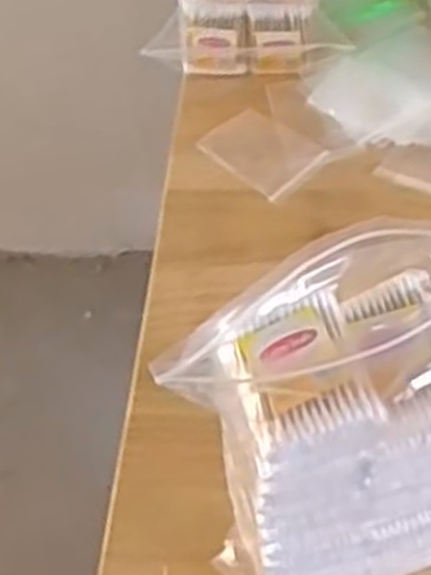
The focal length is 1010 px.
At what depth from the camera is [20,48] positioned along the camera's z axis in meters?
1.788

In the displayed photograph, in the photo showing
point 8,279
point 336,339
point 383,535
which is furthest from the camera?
point 8,279

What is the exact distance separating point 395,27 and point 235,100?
7.21 inches

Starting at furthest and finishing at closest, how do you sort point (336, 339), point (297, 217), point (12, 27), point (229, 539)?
point (12, 27), point (297, 217), point (229, 539), point (336, 339)

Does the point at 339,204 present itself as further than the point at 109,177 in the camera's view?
No

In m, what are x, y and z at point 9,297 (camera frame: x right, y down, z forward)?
(-0.272, 0.011, 1.378)

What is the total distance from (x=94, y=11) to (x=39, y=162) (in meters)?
0.299

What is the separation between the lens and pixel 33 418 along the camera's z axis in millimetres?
1309

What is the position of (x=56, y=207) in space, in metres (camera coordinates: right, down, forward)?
(-0.297, -0.153, 1.915)

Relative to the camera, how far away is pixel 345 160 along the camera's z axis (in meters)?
0.808

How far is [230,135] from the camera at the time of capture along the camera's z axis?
84.0 centimetres

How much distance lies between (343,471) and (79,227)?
1.494m

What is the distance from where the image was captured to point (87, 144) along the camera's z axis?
1.877 metres

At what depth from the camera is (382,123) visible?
81.9 centimetres

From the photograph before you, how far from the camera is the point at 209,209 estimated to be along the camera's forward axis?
0.788 metres

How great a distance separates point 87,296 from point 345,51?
623mm

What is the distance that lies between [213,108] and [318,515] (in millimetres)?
442

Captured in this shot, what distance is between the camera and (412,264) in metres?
0.519

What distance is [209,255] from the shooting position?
763 mm

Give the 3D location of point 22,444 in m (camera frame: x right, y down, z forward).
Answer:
(-0.235, 0.189, 1.296)

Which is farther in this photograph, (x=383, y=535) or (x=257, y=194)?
(x=257, y=194)

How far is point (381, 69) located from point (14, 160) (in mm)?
1128

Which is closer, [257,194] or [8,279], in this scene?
[257,194]
